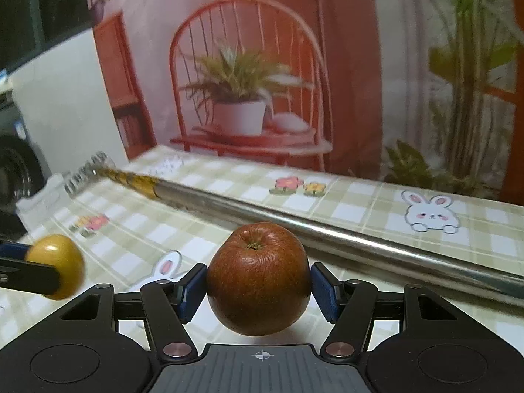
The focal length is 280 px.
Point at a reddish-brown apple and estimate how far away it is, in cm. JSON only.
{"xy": [259, 278], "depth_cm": 10.9}
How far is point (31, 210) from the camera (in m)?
0.912
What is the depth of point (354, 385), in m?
0.045
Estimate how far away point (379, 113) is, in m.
0.493
